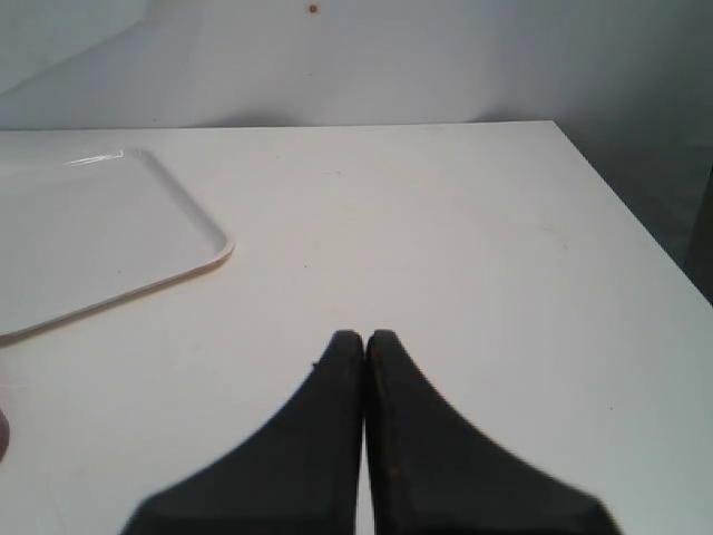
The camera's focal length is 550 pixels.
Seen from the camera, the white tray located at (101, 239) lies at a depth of 47 cm.
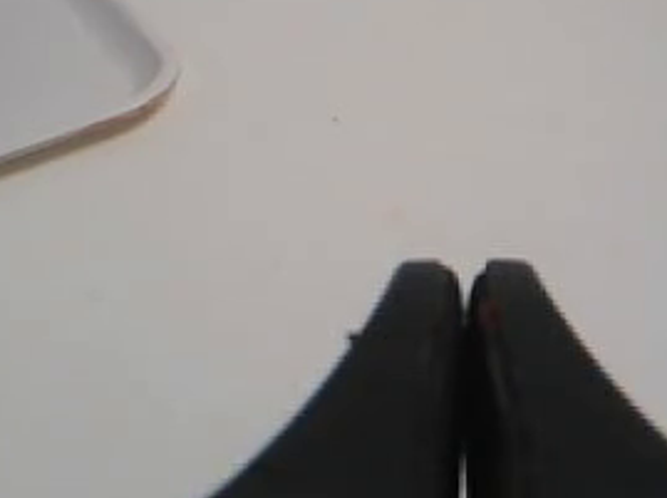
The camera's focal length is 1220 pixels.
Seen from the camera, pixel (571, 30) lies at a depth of 48 cm.
